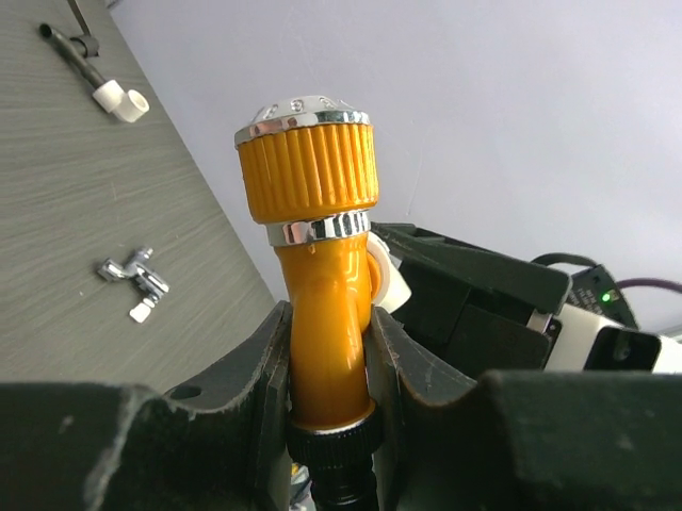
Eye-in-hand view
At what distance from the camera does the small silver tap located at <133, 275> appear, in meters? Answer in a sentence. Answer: The small silver tap located at <133, 275> is at a depth of 0.505 m.
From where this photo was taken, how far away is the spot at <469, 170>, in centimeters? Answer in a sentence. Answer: Along the camera's viewing axis, the spot at <469, 170> is 73.7 cm out.
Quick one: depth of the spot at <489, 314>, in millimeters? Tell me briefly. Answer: The depth of the spot at <489, 314> is 226 mm.
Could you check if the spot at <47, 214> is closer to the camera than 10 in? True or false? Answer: false
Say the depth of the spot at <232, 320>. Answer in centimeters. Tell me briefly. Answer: The depth of the spot at <232, 320> is 67.7 cm.
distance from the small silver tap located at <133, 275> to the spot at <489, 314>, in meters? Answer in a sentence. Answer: The spot at <489, 314> lies at a distance from the small silver tap located at <133, 275> of about 0.435 m.
